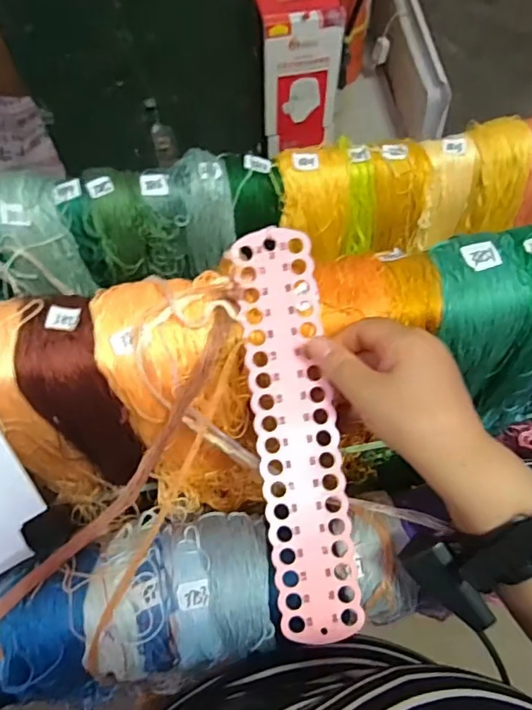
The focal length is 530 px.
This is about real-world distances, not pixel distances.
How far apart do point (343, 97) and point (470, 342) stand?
1.36 m

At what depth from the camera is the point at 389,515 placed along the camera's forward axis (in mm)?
392

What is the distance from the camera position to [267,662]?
374 millimetres

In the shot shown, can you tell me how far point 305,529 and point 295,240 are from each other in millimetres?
209

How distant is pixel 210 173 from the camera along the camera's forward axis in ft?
1.82

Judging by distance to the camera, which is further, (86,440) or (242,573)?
(86,440)

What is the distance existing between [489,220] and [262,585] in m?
0.48

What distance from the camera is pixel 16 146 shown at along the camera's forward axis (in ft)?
5.49

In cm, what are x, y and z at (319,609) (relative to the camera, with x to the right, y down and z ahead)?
(3.8, 17.8, 34.6)

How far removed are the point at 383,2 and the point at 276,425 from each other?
1.53 metres

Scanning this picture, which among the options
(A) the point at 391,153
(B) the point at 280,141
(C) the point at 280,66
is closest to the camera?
(A) the point at 391,153

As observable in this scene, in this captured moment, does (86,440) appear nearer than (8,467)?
No

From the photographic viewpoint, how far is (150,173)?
567mm

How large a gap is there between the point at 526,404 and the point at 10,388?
0.48 m

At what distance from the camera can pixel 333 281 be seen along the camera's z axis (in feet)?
1.35

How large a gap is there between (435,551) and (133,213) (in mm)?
423

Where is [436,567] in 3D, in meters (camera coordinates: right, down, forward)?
(0.111, 0.139, 0.323)

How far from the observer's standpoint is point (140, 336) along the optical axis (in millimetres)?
381

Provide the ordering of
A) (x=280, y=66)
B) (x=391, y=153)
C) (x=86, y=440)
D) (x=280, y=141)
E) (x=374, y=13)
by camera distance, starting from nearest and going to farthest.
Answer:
(x=86, y=440) < (x=391, y=153) < (x=280, y=66) < (x=280, y=141) < (x=374, y=13)

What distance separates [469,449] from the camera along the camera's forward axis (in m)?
0.32

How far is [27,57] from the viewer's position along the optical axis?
957 millimetres

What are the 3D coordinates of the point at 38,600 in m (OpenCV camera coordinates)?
(-0.160, 0.175, 0.362)

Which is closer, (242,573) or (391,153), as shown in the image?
(242,573)
